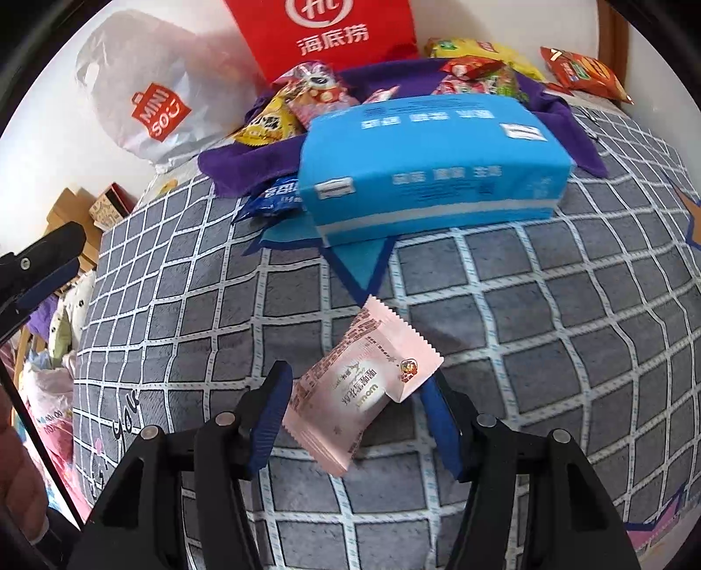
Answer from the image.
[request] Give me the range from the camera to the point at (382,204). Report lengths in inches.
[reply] Approximately 5.4 inches.
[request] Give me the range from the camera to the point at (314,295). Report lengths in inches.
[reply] Approximately 6.3 inches.
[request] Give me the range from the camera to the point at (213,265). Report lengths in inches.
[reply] Approximately 7.7 inches.
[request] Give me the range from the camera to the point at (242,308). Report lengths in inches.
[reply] Approximately 6.6 inches.
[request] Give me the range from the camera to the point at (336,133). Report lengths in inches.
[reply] Approximately 5.3 inches.
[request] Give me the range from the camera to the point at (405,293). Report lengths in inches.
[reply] Approximately 5.8 inches.
